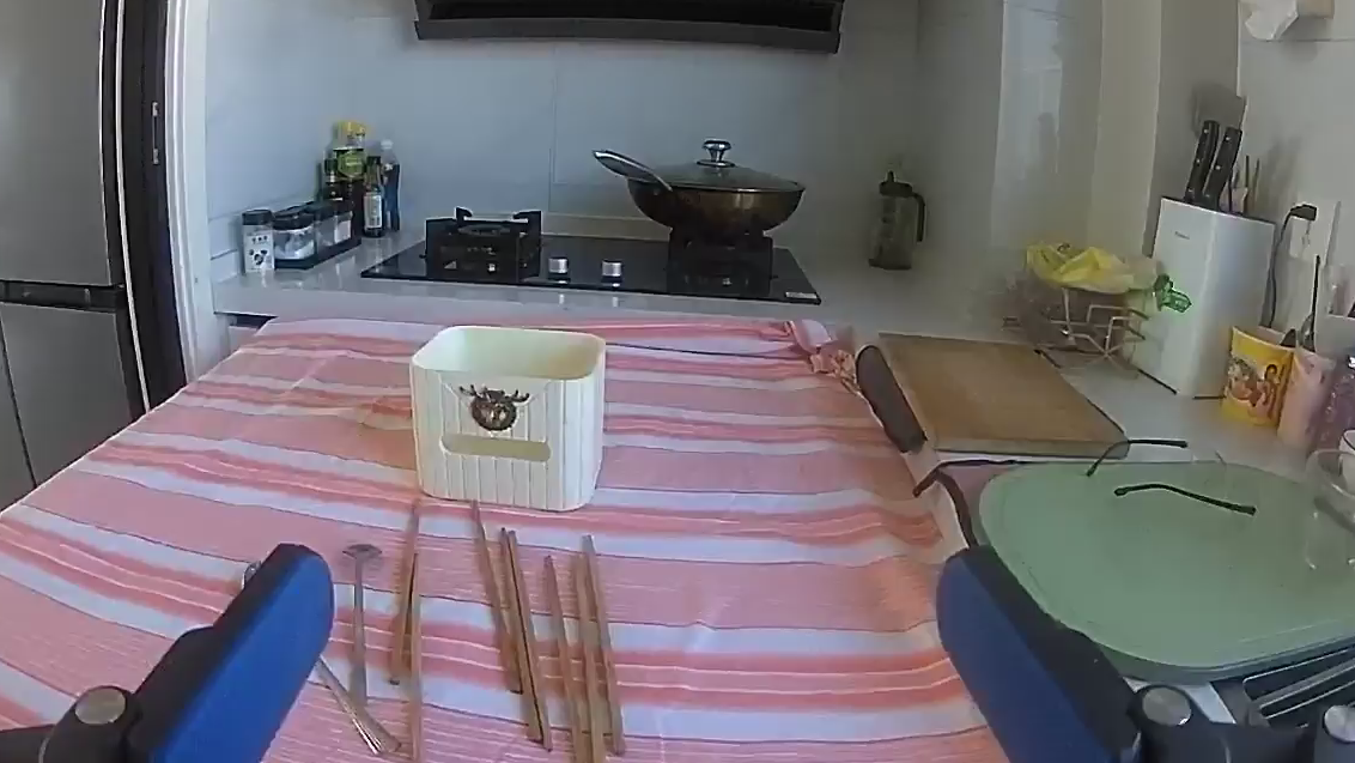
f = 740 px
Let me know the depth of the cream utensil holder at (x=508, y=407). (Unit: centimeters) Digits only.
60.1
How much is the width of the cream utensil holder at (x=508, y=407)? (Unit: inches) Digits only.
6.5
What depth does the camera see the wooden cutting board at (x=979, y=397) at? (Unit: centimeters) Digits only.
70.4
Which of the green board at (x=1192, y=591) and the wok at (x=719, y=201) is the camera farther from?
wok
